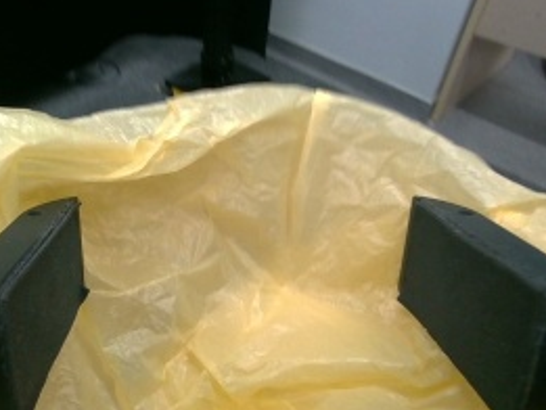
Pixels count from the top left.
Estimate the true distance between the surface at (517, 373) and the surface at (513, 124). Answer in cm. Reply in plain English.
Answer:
The surface at (517, 373) and the surface at (513, 124) sit about 175.3 cm from each other.
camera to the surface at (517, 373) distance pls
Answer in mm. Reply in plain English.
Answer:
Looking through the camera, the surface at (517, 373) is about 78 mm away.
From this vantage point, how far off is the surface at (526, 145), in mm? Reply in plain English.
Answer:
The z-distance from the camera to the surface at (526, 145) is 1559 mm.
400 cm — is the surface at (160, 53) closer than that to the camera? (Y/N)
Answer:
Y
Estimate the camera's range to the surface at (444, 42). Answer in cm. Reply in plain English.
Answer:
The z-distance from the camera to the surface at (444, 42) is 144.5 cm.
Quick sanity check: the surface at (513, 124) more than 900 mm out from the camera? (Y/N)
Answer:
Y
